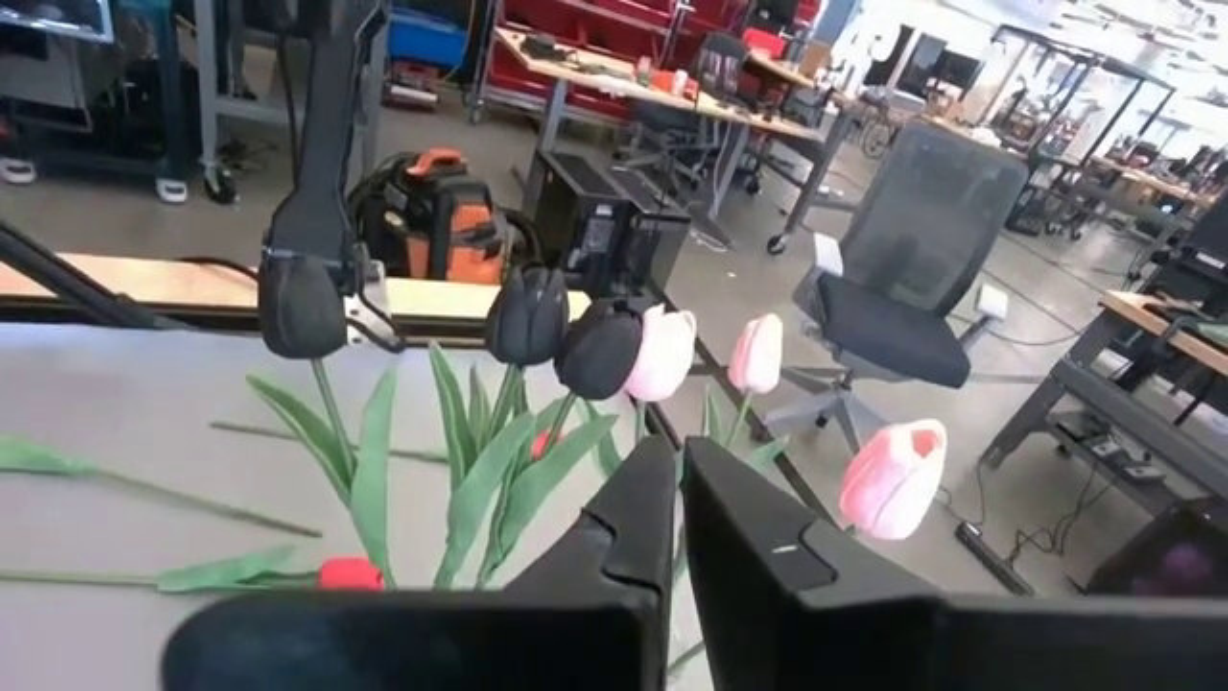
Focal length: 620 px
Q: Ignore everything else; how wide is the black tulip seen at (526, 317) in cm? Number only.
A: 3.4
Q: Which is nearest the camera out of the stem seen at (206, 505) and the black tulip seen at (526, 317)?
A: black tulip
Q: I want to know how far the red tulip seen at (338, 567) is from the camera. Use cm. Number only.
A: 45.5
